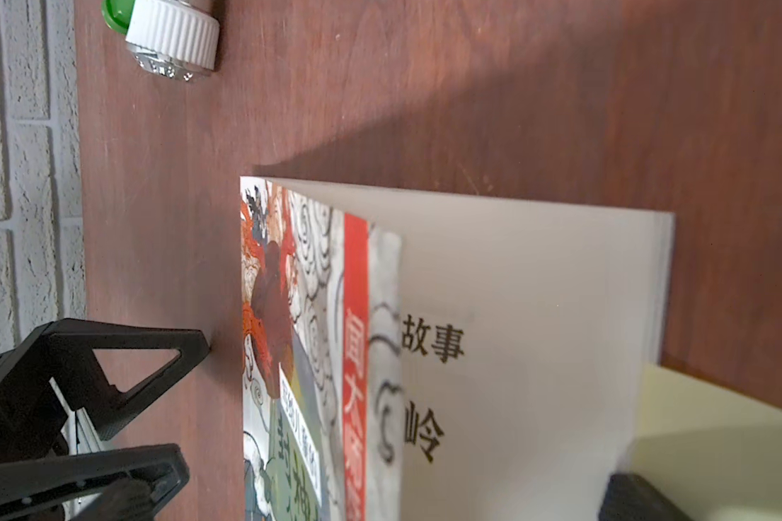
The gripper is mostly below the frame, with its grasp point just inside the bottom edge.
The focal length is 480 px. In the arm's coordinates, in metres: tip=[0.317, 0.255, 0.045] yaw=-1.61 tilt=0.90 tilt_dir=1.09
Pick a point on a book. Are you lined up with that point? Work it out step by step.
Book: pixel (323, 383)
Going straight down, the gripper lands at: (384, 508)
Gap right in the image: about -0.023 m
Gap up in the image: about 0.017 m
Image right, in the arm's axes = (cos(yaw), sin(yaw)) = (cos(-1.61), sin(-1.61)) = (-0.039, -0.999)
Image up, in the arm's axes = (-sin(yaw), cos(yaw)) = (0.999, -0.039)
Move = gap right * image right + gap up * image up = -0.023 * (-0.039, -0.999) + 0.017 * (0.999, -0.039) = (0.018, 0.022) m
Target = tip + move = (0.317, 0.255) + (0.018, 0.022) = (0.335, 0.277) m
Length of the move = sqrt(0.018^2 + 0.022^2) = 0.028 m
Lined up (within 0.02 m)? 0.028 >= 0.02, so no
